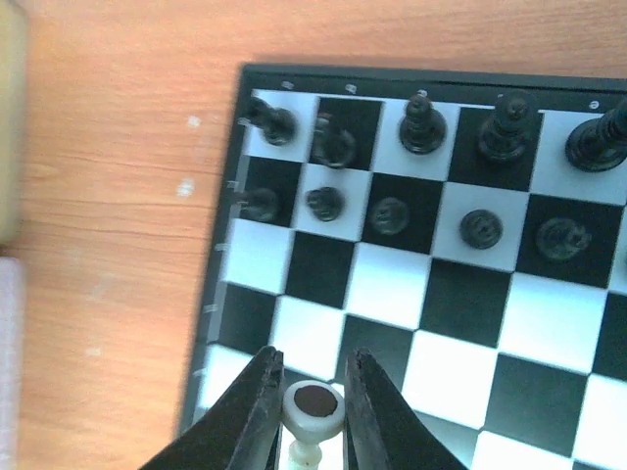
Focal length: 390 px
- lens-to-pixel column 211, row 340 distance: 19.3 centimeters
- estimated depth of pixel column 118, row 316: 23.4 centimeters
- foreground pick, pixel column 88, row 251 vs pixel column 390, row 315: pixel column 390, row 315
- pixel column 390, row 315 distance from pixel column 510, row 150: 8.1 centimeters
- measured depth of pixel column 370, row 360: 8.3 centimeters
